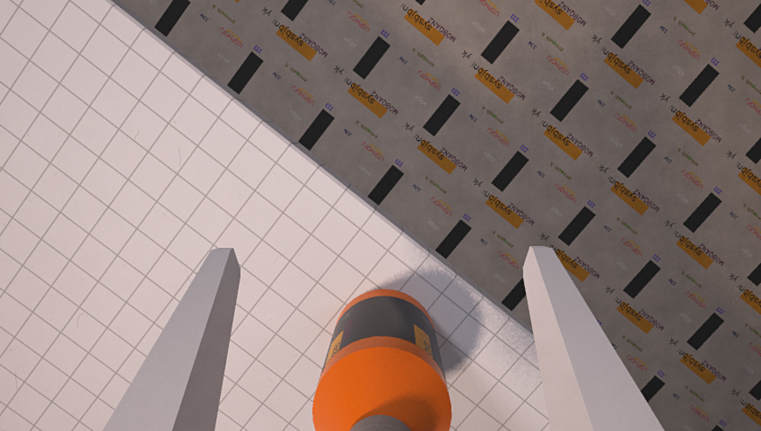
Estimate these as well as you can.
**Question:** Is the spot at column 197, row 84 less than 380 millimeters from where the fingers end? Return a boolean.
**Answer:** true

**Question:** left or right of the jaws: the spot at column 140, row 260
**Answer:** left

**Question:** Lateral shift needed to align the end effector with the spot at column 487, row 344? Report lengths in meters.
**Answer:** right by 0.07 meters

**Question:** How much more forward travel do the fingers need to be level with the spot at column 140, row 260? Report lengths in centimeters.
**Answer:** roughly 13 centimeters

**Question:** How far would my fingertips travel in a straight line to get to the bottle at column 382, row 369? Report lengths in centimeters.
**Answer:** roughly 12 centimeters

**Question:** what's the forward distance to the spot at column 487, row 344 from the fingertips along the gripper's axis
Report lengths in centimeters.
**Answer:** roughly 9 centimeters

